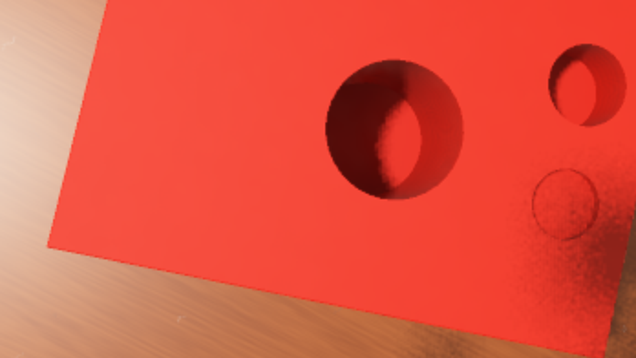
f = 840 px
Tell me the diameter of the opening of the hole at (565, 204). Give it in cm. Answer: 2.2
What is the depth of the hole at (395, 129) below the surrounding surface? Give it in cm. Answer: 5.9
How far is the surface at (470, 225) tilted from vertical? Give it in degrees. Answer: 90
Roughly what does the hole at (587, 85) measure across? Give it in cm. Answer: 2.5
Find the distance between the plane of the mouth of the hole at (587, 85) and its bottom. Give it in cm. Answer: 2.2
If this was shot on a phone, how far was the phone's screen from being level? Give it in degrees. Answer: 5
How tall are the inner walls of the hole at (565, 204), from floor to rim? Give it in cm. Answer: 0.4
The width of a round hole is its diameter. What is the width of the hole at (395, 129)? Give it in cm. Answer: 4.1
